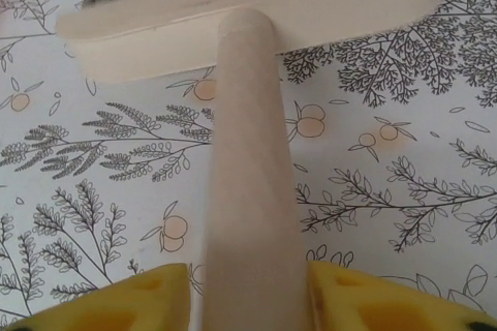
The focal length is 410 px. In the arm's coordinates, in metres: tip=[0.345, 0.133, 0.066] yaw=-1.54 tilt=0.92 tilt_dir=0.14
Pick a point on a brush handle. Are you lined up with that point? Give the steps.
Brush handle: pixel (255, 189)
Spot straight below the gripper: (247, 281)
Error right in the picture ≈ 0.004 m
Error up in the picture ≈ 0.017 m
Picture right, in the arm's axes = (cos(yaw), sin(yaw)) = (cos(-1.54), sin(-1.54)) = (0.031, -1.000)
Picture up, in the arm's axes = (-sin(yaw), cos(yaw)) = (1.000, 0.031)
Move = error right · picture right + error up · picture up = 0.004 · (0.031, -1.000) + 0.017 · (1.000, 0.031) = (0.017, -0.003) m
New position = tip + move = (0.345, 0.133) + (0.017, -0.003) = (0.362, 0.130) m
Distance to move = √(0.017² + (-0.003)²) = 0.017 m
Lined up (within 0.02 m)? 0.017 < 0.02, so yes
